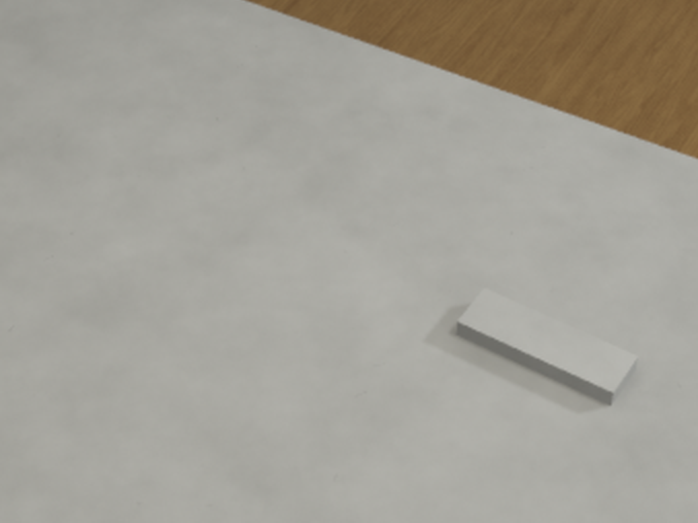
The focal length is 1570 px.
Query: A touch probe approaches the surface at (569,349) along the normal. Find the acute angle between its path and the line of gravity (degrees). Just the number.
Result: 0
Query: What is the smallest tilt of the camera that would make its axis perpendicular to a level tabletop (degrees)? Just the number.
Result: 45
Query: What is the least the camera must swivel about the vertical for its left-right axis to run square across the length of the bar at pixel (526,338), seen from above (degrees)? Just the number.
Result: 57
